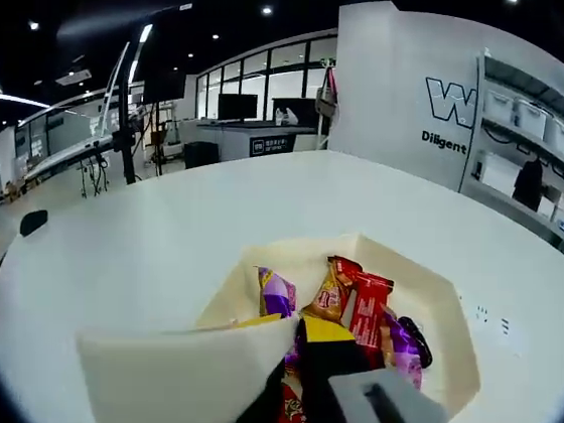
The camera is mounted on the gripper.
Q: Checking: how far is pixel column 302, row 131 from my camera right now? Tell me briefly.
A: Pixel column 302, row 131 sits about 2.15 m away.
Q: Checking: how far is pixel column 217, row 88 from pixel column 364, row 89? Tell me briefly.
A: About 4.09 m.
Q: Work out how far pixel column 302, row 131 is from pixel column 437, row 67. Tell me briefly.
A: ~1.73 m
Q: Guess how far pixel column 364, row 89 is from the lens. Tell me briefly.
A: About 1.94 m.
